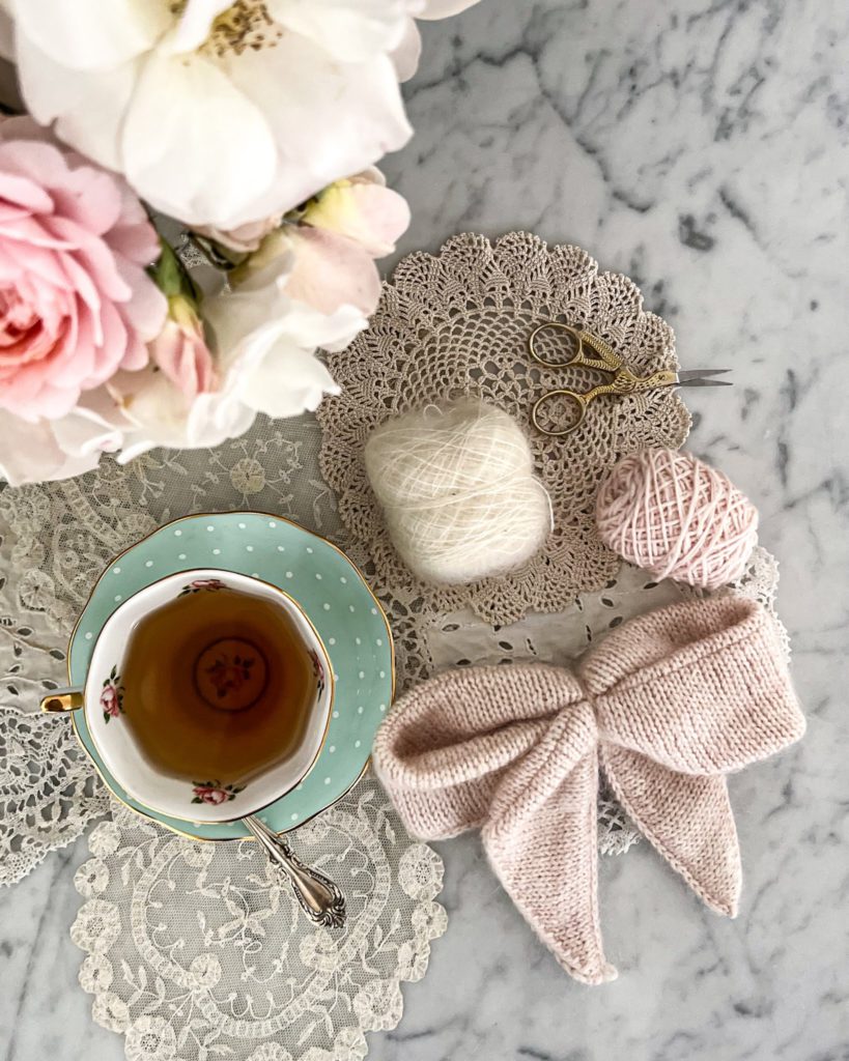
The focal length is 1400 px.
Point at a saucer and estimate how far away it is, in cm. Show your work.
Position in the image: (316, 599)
Edge pixels: (161, 528), (367, 761)
Apparent span = sqrt((367 - 161)^2 + (761 - 528)^2) = 311 px
Actual span ≈ 13.7 cm
Depth = focal length * actual span / apparent span = 1400 * 13.7 / 311 = 61.7 cm
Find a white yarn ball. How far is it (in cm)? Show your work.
Position in the image: (457, 490)
Edge pixels: (400, 416), (517, 567)
Apparent span = sqrt((517 - 400)^2 + (567 - 416)^2) = 191 px
Actual span ≈ 8.0 cm
Depth = focal length * actual span / apparent span = 1400 * 8.0 / 191 = 58.6 cm
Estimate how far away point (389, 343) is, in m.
0.62
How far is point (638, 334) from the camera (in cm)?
62.7
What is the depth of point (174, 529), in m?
0.61
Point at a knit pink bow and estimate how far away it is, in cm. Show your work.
Position in the image: (588, 724)
Edge pixels: (409, 827), (792, 690)
Apparent span = sqrt((792 - 409)^2 + (827 - 690)^2) = 407 px
Actual span ≈ 17.6 cm
Depth = focal length * actual span / apparent span = 1400 * 17.6 / 407 = 60.5 cm
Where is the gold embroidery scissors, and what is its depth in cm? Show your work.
Position in the image: (609, 367)
Edge pixels: (532, 356), (729, 380)
Apparent span = sqrt((729 - 532)^2 + (380 - 356)^2) = 198 px
Actual span ≈ 8.8 cm
Depth = focal length * actual span / apparent span = 1400 * 8.8 / 198 = 62.2 cm
